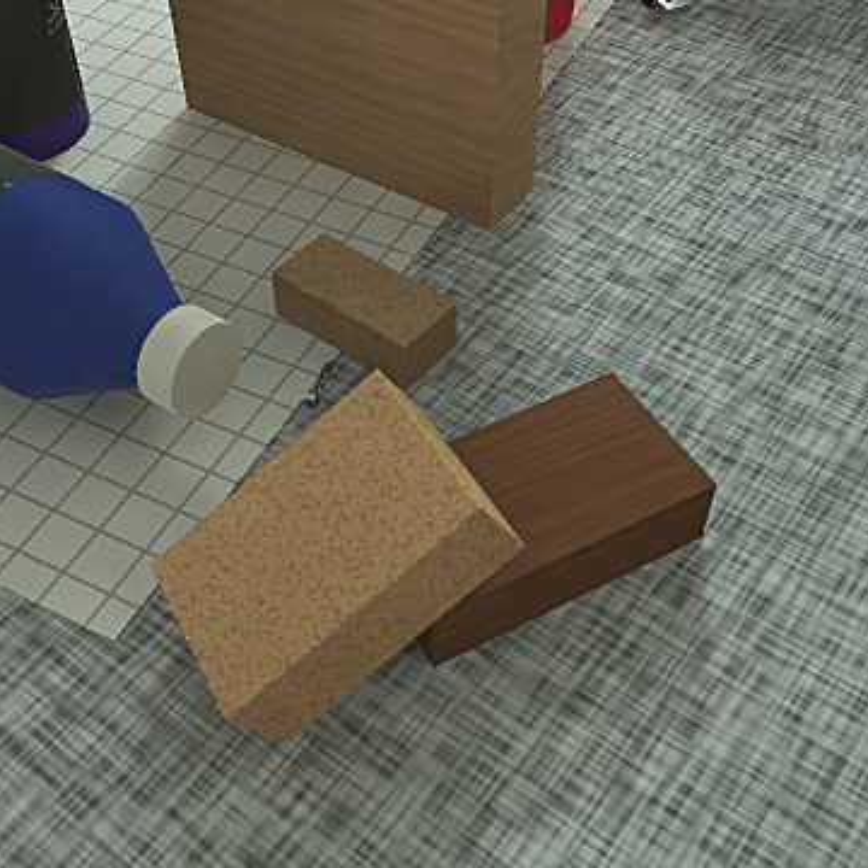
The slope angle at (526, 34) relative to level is 90 deg.
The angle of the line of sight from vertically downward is 42 deg.
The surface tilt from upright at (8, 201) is 86 deg.
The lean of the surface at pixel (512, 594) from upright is 1 deg.
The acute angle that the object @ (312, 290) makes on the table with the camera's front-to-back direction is 51 deg.
